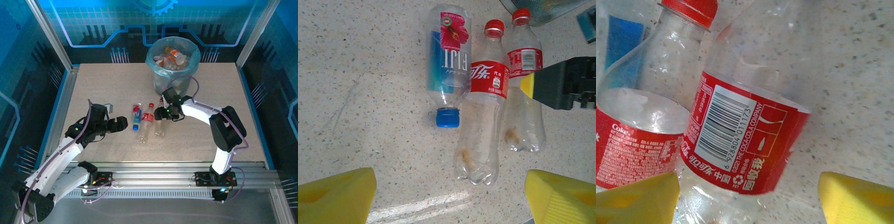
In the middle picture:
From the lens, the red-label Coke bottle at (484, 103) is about 0.244 m away.
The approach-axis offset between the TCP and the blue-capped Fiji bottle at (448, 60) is 0.157 m.
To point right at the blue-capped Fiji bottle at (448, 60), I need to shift 0.002 m left and 0.028 m up.
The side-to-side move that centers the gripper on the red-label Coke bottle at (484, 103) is 0.046 m right.
